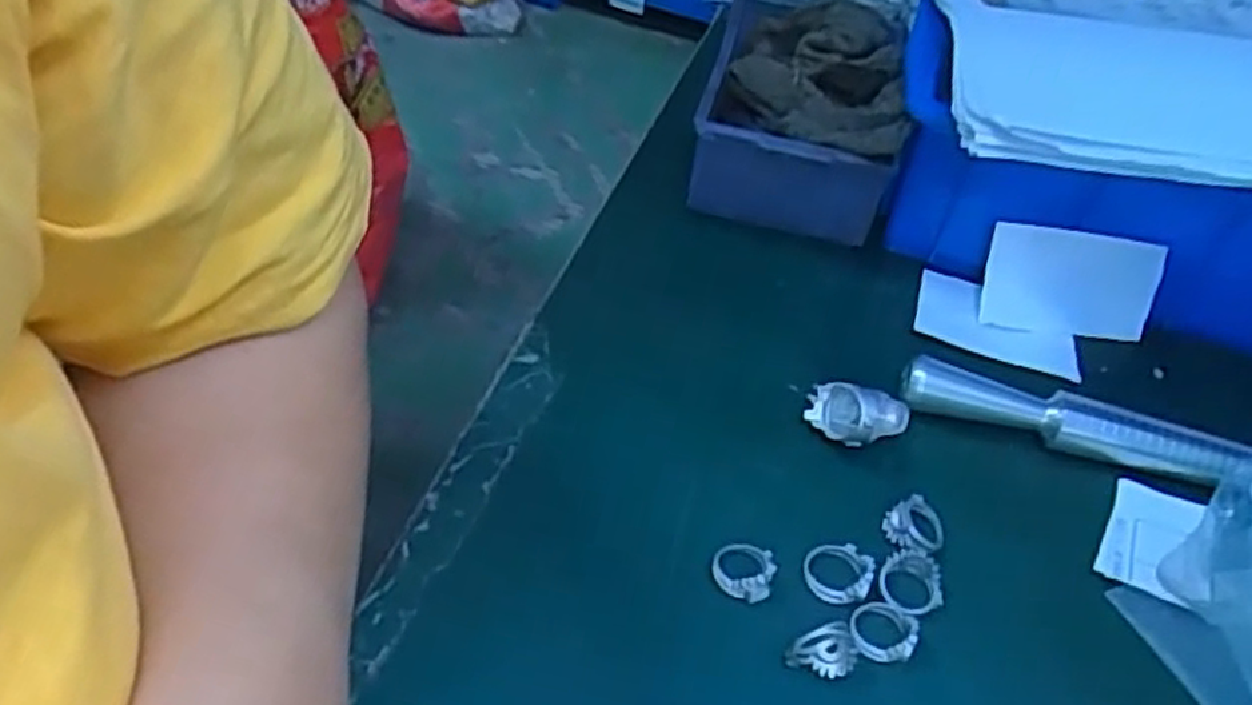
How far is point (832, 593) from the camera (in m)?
0.334
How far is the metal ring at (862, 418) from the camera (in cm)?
37.8
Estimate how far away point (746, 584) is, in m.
0.333
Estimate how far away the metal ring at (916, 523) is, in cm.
35.5
